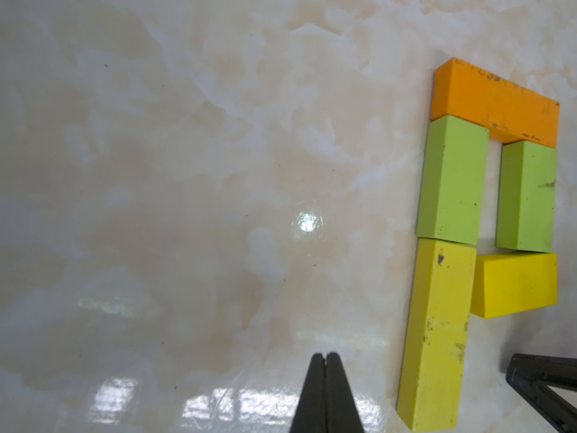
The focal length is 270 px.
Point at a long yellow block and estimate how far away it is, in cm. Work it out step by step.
Location: (443, 281)
Edge pixels: (406, 333), (465, 340)
Apparent span = √((465 − 406)² + (340 − 333)²) = 59 px
Real span ≈ 3.1 cm
Distance from the camera = focal length × real span ÷ apparent span = 270 × 3.1 ÷ 59 = 14.2 cm
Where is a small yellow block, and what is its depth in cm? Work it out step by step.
Location: (517, 278)
Edge pixels: (512, 253), (514, 313)
Apparent span = √((514 − 512)² + (313 − 253)²) = 60 px
Real span ≈ 3.2 cm
Distance from the camera = focal length × real span ÷ apparent span = 270 × 3.2 ÷ 60 = 14.4 cm
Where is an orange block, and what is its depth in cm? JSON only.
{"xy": [474, 96], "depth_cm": 14.3}
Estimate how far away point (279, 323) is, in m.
0.123
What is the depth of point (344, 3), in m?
0.134
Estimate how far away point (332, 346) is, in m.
0.132
